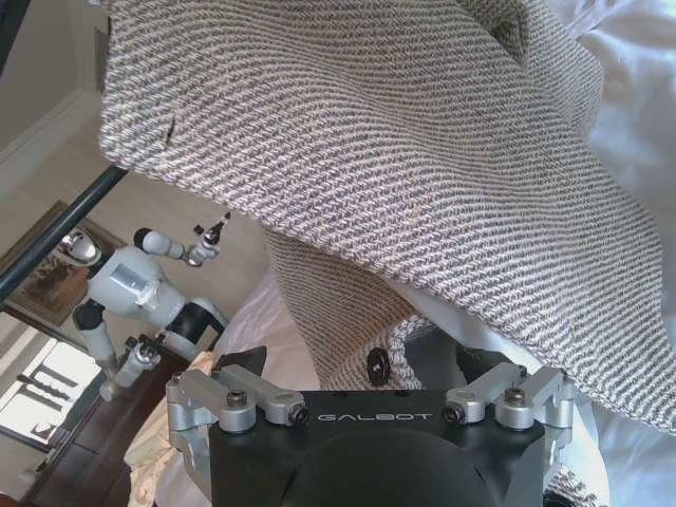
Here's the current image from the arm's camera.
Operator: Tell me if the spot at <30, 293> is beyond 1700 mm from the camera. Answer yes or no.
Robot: yes
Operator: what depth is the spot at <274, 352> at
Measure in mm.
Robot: It's about 1010 mm away.
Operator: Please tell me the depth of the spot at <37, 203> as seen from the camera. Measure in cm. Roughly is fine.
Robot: It's about 326 cm away.
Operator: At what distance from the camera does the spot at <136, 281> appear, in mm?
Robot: I'd estimate 1782 mm.
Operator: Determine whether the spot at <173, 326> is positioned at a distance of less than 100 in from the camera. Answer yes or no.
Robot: yes
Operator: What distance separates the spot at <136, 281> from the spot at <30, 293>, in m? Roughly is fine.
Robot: 1.94 m
